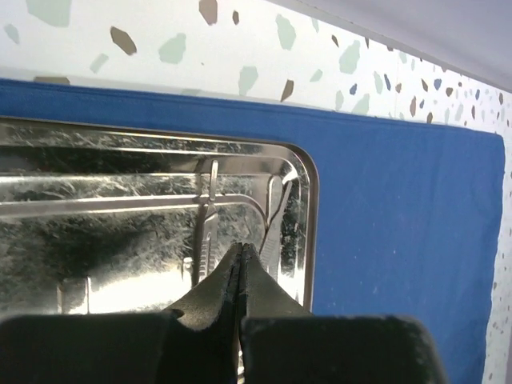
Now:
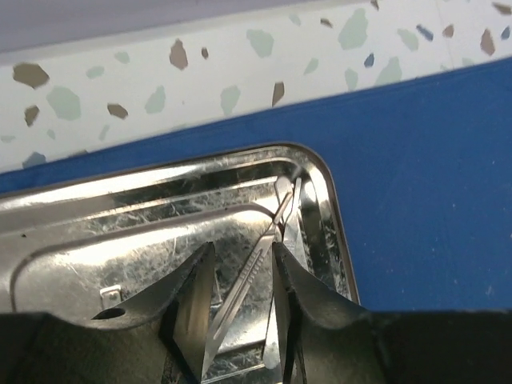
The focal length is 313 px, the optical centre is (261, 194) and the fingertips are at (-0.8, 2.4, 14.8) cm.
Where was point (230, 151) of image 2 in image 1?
[246, 139]
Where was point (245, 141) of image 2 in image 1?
[257, 131]
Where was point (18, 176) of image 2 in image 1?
out of view
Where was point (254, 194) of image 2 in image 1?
[250, 186]
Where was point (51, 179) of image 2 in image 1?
[21, 108]
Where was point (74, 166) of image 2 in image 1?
[59, 100]
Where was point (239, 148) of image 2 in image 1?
[254, 139]
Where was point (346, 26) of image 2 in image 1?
[346, 51]
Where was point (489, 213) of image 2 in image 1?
[389, 233]
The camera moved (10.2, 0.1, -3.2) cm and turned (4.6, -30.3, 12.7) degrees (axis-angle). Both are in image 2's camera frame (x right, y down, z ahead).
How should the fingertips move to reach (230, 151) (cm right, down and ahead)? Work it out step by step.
In image 1: (246, 139)
Lens distortion: small
Corrected for the turn = (246, 139) rotated by (-4.6, 30.3, -12.7) degrees = (411, 145)
Shift in x = 411 - 230 = 181 px
Pixels from centre = 411 - 261 = 150 px
Depth = (focal length * move right - pixels from centre * move ahead) / shift = (313 * 10.2 - 150 * (-3.2)) / 181 = (3192.6 - (-480)) / 181 = 3672.6 / 181 = 20.3 cm
Right of the camera = (x - centre x) * depth / focal length = (230 - 261) * 20.3 / 313 = -2.0 cm
Down from the camera = (y - centre y) * depth / focal length = (151 - 194) * 20.3 / 313 = -2.8 cm
Offset = (right, down, depth) - fingertips = (-2.0, -2.8, 20.3) - (-0.8, 2.4, 14.8) = (-1.2, -5.2, 5.5) cm
Would the fingertips close on that exact spot? no
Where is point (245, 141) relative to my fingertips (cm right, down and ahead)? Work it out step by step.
In image 1: (257, 131)
Lens distortion: small
Corrected for the turn = (257, 131) rotated by (-4.6, 30.3, -12.7) degrees = (422, 133)
Shift in x = 422 - 245 = 177 px
Pixels from centre = 422 - 261 = 161 px
Depth = (focal length * move right - pixels from centre * move ahead) / shift = (313 * 10.2 - 161 * (-3.2)) / 177 = (3192.6 - (-515.2)) / 177 = 3707.8 / 177 = 20.9 cm
Right of the camera = (x - centre x) * depth / focal length = (245 - 261) * 20.9 / 313 = -1.1 cm
Down from the camera = (y - centre y) * depth / focal length = (141 - 194) * 20.9 / 313 = -3.5 cm
Offset = (right, down, depth) - fingertips = (-1.1, -3.5, 20.9) - (-0.8, 2.4, 14.8) = (-0.3, -5.9, 6.1) cm
Would the fingertips close on that exact spot? no
